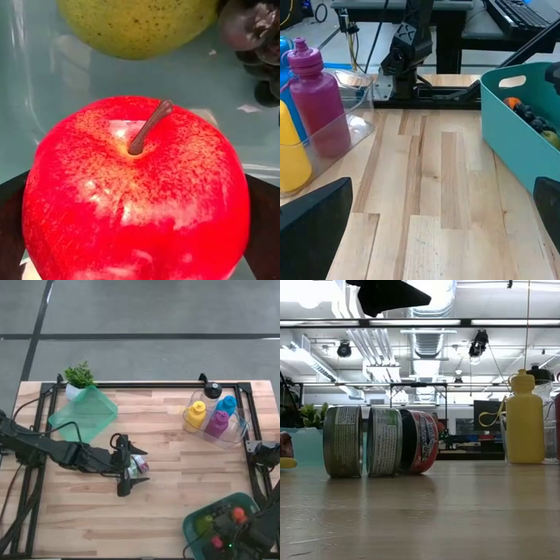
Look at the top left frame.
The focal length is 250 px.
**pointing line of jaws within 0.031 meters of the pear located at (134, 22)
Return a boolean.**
False

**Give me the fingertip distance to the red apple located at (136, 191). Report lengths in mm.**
40 millimeters away.

